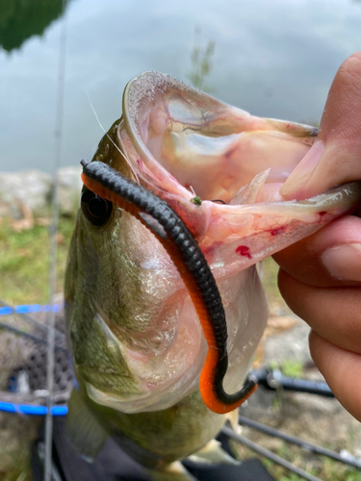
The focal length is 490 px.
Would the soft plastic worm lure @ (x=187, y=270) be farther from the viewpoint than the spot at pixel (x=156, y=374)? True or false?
False
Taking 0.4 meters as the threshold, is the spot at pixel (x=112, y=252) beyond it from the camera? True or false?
False
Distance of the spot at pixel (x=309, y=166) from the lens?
0.192 meters
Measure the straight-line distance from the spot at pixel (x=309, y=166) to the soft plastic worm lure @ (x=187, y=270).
0.073 meters
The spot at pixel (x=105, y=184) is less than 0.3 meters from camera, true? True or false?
True
